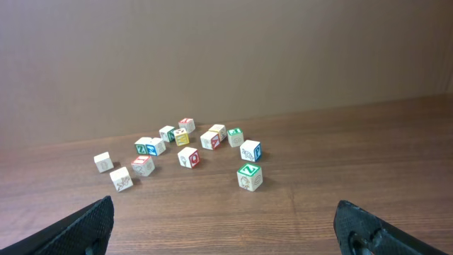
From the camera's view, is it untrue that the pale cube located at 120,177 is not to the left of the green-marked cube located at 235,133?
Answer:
yes
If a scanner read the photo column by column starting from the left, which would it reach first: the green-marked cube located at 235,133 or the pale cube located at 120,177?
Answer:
the pale cube
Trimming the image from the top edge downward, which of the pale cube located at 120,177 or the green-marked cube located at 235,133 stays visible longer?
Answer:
the pale cube
